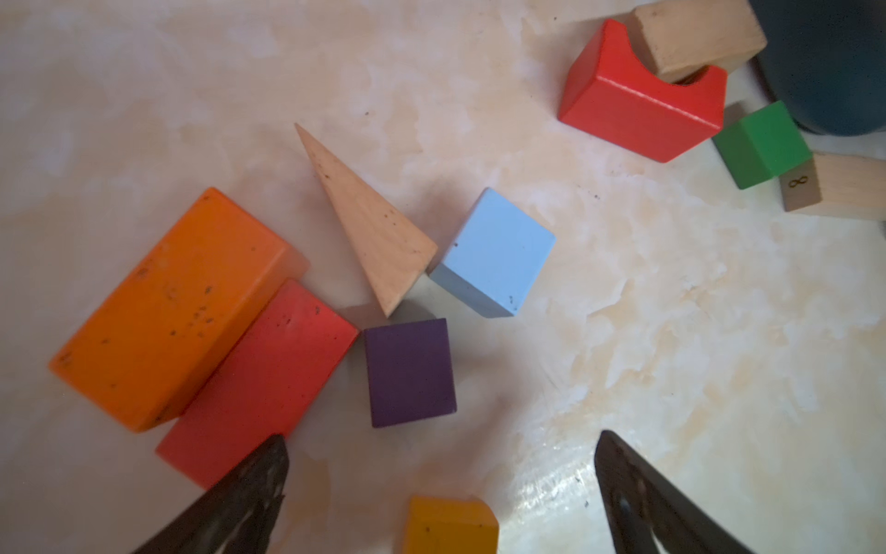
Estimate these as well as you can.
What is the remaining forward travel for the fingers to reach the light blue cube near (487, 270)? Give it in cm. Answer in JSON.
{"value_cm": 2.7}
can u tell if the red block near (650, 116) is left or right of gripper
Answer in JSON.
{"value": "right"}
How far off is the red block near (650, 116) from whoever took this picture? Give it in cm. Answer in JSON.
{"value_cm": 12.8}
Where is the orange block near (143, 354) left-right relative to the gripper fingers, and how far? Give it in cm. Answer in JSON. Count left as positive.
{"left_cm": 7.8}
